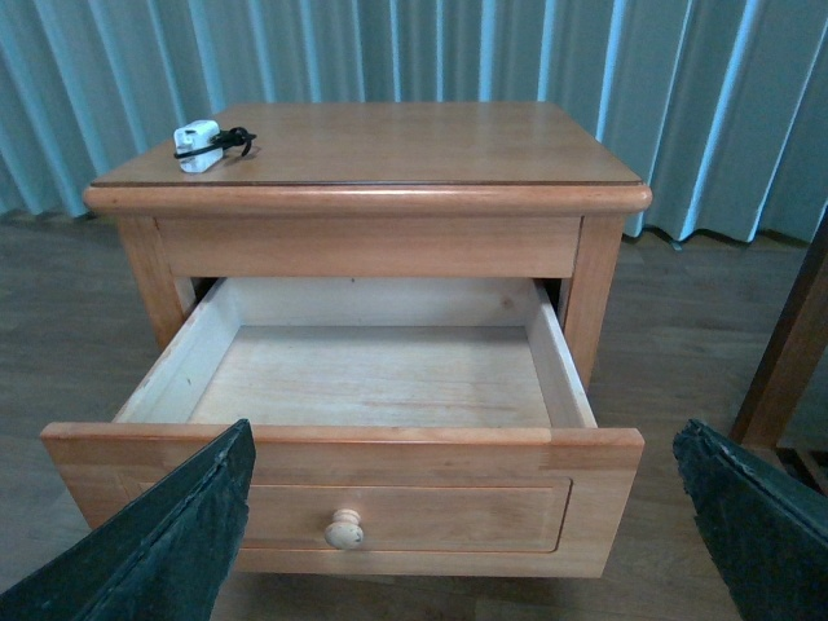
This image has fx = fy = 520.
Question: Width of the round knob @ (x=343, y=533) please.
Answer: Just about 2 centimeters.

Question: Calculate the distance from the round knob @ (x=343, y=533) to the drawer @ (x=418, y=404).
Answer: They're about 18 centimeters apart.

Question: Can you tell me which is farther away, the wooden furniture leg @ (x=585, y=294) or the round knob @ (x=343, y=533)?
Answer: The wooden furniture leg.

